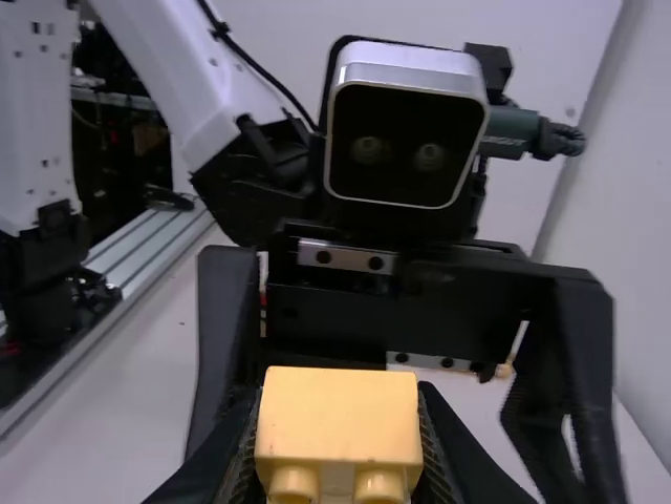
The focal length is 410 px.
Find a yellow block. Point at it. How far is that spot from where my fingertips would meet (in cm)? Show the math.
Where the fingertips would meet: at (339, 407), depth ≈ 9.5 cm
Yellow block: at (339, 440), depth ≈ 7.7 cm
Forward = object depth - fingertip depth = 7.7 - 9.5 = -1.8 cm
Right of the fingertips ≈ 0.0 cm
Down from the fingertips ≈ 0.0 cm
Total distance = sqrt(forward^2 + right^2 + down^2) = sqrt((-1.8)^2 + 0.0^2 + 0.0^2) = 1.8 cm
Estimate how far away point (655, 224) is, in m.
0.551
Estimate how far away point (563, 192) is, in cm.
80.2
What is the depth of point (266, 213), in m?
0.231
